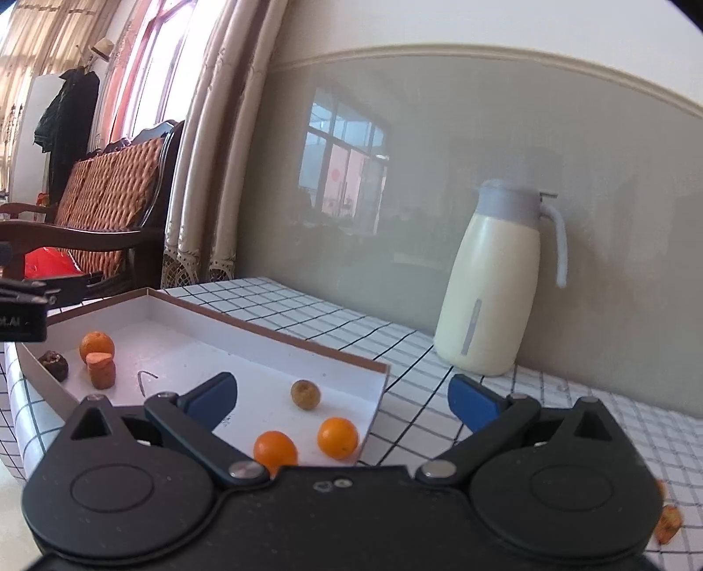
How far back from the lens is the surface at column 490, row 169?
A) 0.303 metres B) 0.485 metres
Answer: B
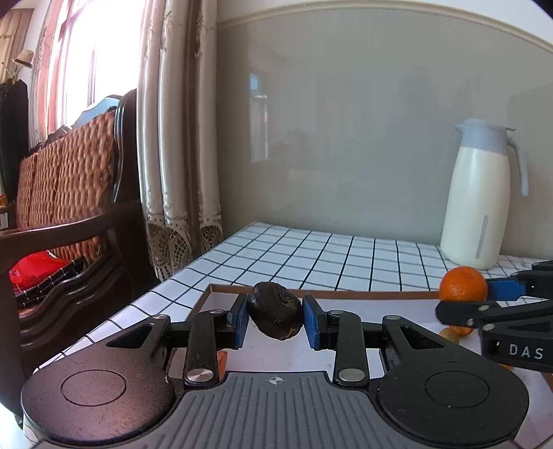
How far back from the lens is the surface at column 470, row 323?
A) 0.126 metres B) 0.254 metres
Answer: A
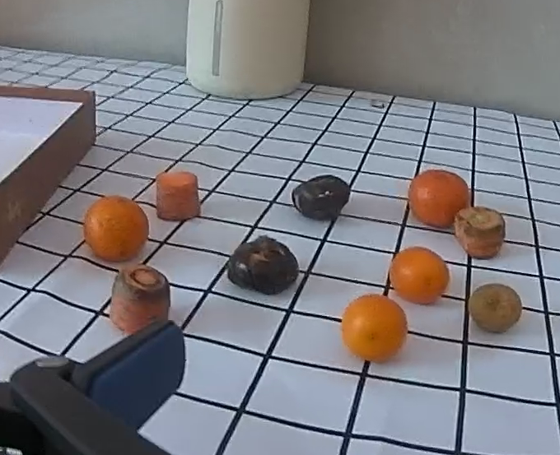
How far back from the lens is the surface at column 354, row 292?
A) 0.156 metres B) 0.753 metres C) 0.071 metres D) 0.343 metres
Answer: D
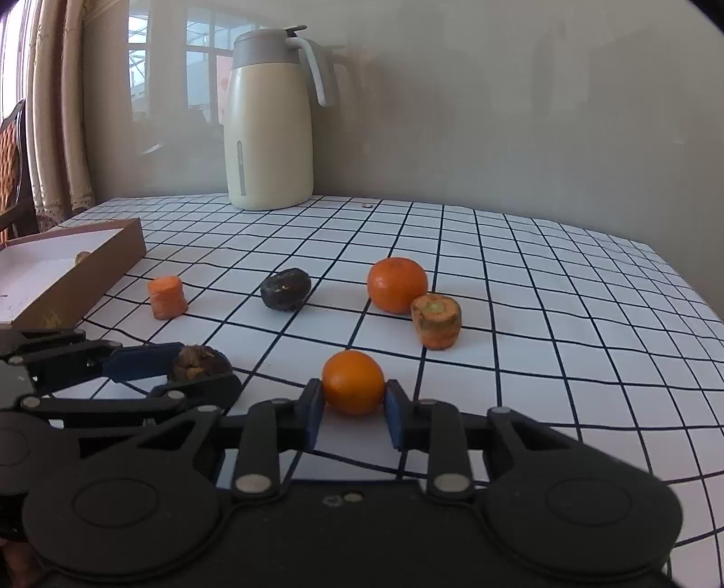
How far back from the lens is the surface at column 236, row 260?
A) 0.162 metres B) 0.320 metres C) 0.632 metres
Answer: B
